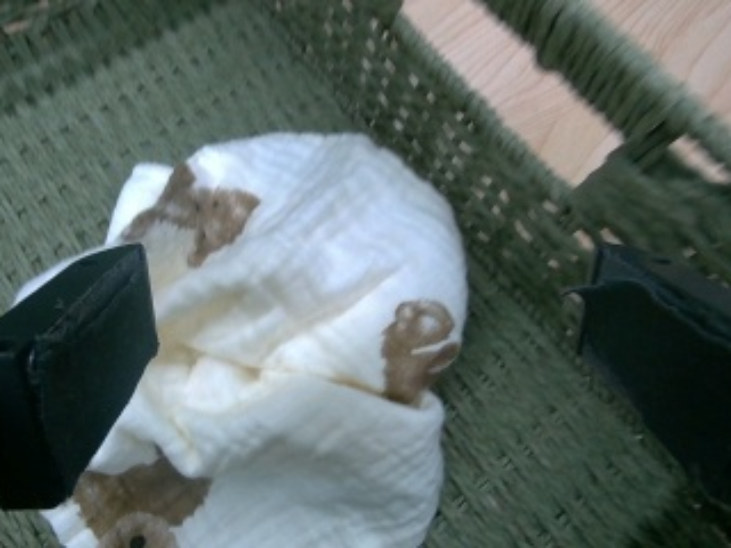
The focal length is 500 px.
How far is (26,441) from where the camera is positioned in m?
0.059

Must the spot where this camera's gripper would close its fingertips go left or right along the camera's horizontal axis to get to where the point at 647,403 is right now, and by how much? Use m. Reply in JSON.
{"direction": "right", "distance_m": 0.042}

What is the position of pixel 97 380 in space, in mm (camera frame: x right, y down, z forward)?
(-41, 16, 72)

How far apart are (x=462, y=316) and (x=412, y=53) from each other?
9.0 cm

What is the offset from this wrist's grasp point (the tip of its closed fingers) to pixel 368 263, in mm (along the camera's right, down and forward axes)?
(-1, -5, 56)

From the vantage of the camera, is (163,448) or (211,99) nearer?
(163,448)

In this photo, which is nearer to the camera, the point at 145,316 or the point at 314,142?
the point at 145,316

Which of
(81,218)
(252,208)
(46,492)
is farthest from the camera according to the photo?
(81,218)

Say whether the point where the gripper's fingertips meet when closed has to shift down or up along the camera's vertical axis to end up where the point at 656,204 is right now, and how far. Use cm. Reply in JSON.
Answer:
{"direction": "up", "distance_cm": 1.9}

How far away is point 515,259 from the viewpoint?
19.1 centimetres

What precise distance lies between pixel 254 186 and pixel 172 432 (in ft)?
0.289

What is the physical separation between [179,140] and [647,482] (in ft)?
0.778

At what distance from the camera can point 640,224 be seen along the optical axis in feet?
0.429

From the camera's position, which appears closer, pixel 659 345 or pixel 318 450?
pixel 659 345

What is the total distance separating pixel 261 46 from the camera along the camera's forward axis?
0.241 m

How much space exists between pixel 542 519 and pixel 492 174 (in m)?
0.125

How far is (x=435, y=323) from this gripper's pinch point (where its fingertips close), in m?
0.056

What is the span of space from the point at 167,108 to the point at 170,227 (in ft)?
0.284

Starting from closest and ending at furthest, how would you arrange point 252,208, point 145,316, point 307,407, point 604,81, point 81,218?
point 145,316, point 604,81, point 307,407, point 252,208, point 81,218

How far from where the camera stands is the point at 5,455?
60 millimetres

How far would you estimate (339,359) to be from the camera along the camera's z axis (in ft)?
0.516

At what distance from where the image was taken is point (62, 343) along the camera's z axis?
0.063 meters

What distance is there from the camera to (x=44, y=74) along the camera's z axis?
0.226 metres

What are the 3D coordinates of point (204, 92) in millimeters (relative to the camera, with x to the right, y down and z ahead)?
(-77, -86, 230)

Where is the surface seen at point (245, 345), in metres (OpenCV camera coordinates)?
(-0.039, 0.024, 0.160)

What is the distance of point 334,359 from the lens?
15.7 centimetres
